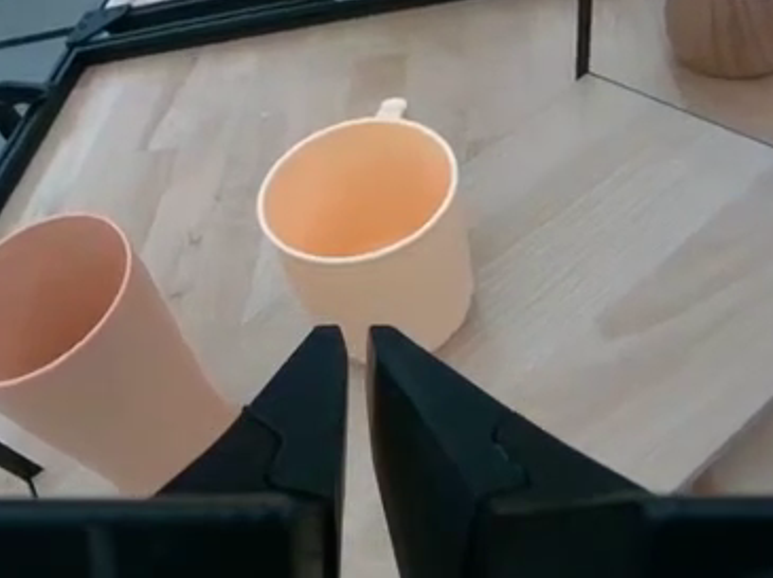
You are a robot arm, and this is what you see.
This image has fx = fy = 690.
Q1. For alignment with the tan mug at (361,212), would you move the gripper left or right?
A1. right

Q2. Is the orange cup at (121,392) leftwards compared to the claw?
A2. yes

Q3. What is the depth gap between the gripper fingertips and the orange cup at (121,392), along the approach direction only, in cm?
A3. 11.5 cm

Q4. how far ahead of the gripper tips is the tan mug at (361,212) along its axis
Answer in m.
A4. 0.228 m

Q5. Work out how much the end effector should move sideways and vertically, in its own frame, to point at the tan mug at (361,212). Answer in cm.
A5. 2.2 cm right and 4.7 cm down

